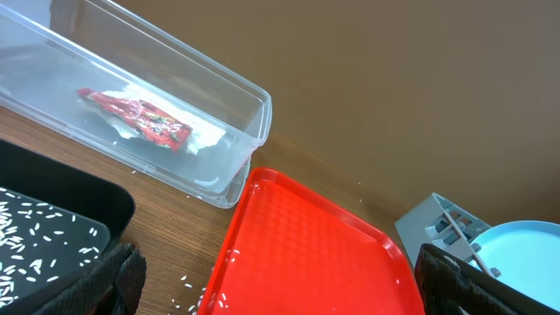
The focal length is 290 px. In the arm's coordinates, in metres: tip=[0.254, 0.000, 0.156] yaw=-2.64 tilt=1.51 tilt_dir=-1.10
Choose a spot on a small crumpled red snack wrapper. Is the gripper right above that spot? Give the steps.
Small crumpled red snack wrapper: pixel (140, 120)
Where the gripper would land: below the picture
Offset right in the picture ≈ -0.111 m
Offset up in the picture ≈ 0.235 m
Picture right, in the arm's axes = (cos(yaw), sin(yaw)) = (cos(-2.64), sin(-2.64)) = (-0.877, -0.481)
Picture up, in the arm's axes = (-sin(yaw), cos(yaw)) = (0.481, -0.877)
Move = offset right × picture right + offset up × picture up = -0.111 × (-0.877, -0.481) + 0.235 × (0.481, -0.877) = (0.210, -0.153) m
New position = tip + move = (0.254, 0.000) + (0.210, -0.153) = (0.464, -0.153) m
Distance to move = √(0.210² + (-0.153)²) = 0.260 m
Lined up (within 0.02 m)? 0.260 ≥ 0.02, so no
